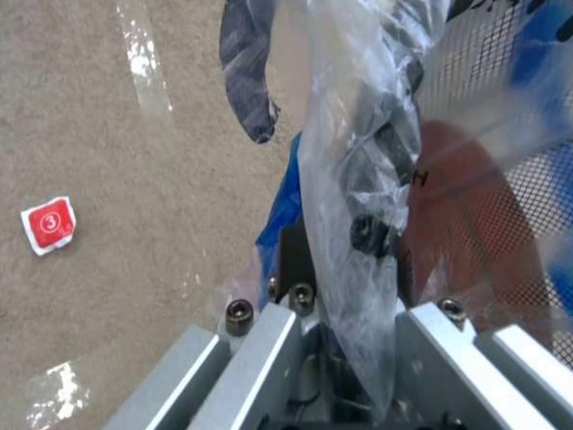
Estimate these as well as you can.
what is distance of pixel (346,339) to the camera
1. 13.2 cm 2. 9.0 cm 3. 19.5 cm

2

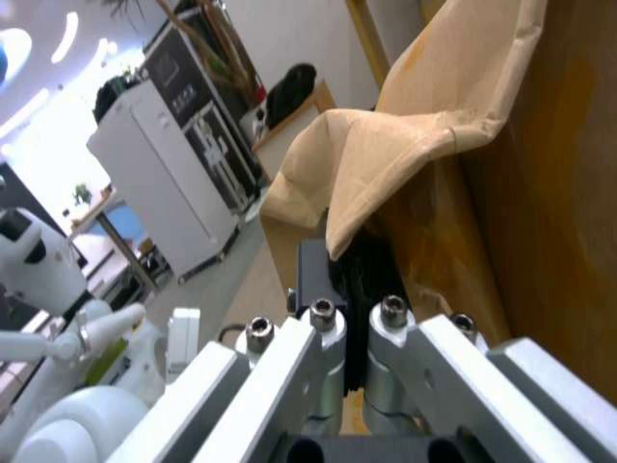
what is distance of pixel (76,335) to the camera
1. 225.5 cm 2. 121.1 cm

2

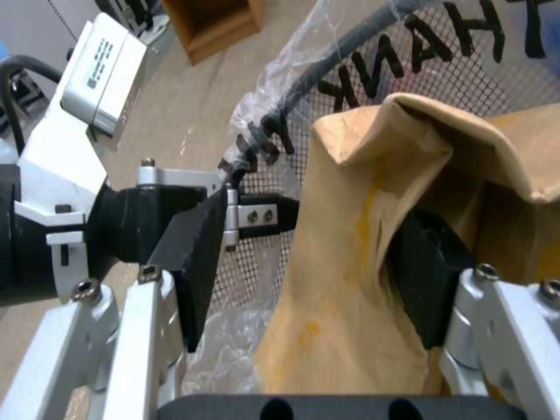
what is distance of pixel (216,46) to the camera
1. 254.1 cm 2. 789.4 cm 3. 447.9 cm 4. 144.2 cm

4

